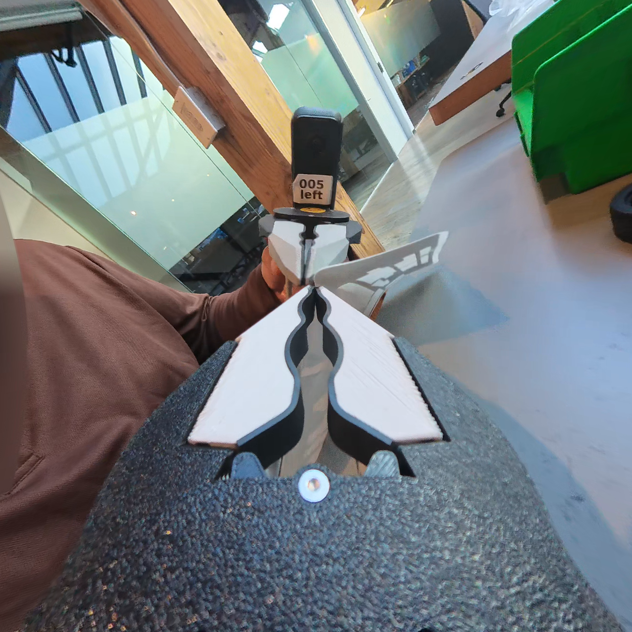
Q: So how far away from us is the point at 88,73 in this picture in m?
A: Around 2.18 meters.
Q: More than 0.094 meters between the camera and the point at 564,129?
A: Yep.
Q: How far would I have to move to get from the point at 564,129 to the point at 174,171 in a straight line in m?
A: Around 2.40 meters.
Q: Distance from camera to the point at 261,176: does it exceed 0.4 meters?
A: Yep.
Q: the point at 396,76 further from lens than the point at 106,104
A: Yep.
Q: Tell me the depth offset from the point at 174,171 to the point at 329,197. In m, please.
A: Around -1.73 meters.
